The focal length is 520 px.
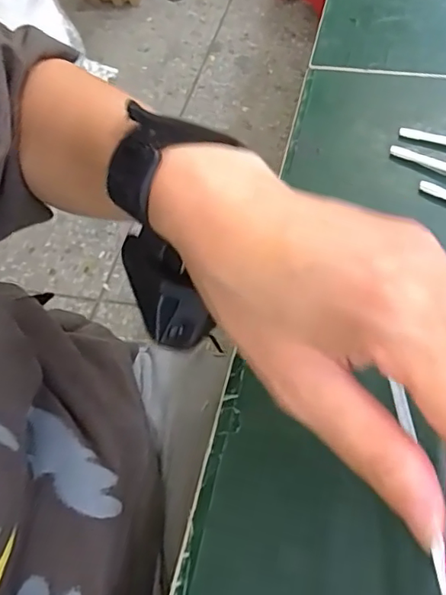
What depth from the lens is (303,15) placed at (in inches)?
55.41

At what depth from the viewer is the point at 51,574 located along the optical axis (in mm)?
347

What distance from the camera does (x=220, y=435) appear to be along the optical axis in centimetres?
27.4

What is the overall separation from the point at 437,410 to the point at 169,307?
115 millimetres

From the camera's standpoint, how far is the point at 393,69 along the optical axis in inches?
13.68

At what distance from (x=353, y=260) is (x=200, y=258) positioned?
54 mm

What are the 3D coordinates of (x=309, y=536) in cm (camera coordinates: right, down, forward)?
(4.1, 9.8, 24.7)

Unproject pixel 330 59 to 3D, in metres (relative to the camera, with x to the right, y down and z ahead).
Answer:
(0.082, -0.185, 0.363)

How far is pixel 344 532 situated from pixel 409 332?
13.2cm

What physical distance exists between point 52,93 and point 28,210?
3.08 inches

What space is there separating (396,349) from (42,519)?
0.27 meters

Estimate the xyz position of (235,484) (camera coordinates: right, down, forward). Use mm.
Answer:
(10, 79, 264)

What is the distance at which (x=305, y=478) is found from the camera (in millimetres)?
257

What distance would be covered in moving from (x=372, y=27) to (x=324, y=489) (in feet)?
1.09

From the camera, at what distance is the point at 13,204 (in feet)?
1.09

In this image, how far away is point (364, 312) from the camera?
14.8cm

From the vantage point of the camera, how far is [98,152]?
0.809 feet

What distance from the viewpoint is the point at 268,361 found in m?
0.18
